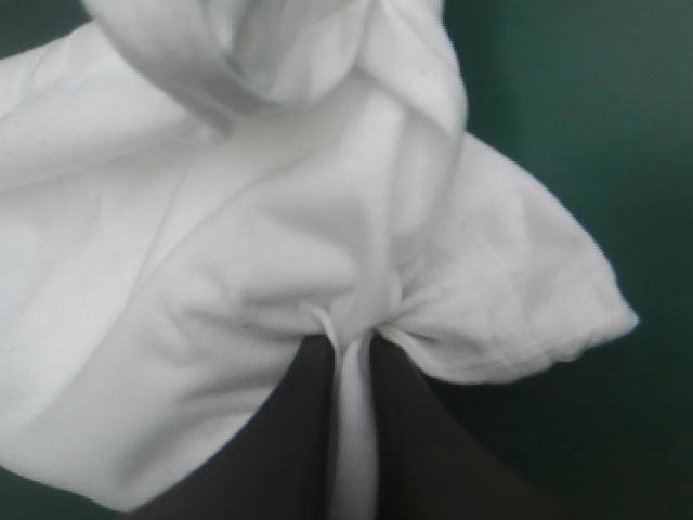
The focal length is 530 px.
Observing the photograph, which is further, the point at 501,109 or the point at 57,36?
the point at 57,36

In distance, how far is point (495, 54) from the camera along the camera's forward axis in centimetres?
11.7

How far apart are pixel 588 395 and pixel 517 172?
0.049 m

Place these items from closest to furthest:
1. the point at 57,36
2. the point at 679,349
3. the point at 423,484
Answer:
1. the point at 423,484
2. the point at 679,349
3. the point at 57,36

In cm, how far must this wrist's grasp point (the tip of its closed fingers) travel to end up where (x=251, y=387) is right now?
2.6

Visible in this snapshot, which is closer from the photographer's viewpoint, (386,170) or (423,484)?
(423,484)

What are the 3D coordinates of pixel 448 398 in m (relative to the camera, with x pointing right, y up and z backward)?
(0.024, -0.039, -0.128)

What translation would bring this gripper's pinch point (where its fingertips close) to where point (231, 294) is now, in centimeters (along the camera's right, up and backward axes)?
(-2.8, 1.8, -0.1)

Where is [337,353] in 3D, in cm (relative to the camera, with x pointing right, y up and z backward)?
(-0.2, -2.5, -11.4)

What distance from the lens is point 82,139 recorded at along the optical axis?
149 mm

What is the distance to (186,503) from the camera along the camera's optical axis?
0.061 metres

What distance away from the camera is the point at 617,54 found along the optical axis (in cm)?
10.6

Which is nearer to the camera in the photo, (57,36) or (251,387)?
(251,387)

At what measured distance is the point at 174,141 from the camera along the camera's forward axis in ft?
0.473

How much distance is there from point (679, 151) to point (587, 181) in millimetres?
16

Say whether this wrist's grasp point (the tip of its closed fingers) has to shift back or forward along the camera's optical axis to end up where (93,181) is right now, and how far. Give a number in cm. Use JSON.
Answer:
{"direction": "forward", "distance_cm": 3.6}

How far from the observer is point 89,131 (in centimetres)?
14.7

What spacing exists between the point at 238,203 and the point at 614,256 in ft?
0.271

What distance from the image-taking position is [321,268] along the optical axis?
120mm

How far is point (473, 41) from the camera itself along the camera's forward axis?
4.69 inches

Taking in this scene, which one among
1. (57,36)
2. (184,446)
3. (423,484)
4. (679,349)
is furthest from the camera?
(57,36)

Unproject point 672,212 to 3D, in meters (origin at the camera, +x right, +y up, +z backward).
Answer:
(0.062, 0.004, -0.103)

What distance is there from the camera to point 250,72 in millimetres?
117

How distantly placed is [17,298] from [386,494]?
13.8 cm

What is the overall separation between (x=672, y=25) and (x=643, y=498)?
9.3 centimetres

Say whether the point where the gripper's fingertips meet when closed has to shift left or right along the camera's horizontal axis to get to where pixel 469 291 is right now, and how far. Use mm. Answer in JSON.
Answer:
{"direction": "right", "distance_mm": 25}

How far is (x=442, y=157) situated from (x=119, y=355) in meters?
0.096
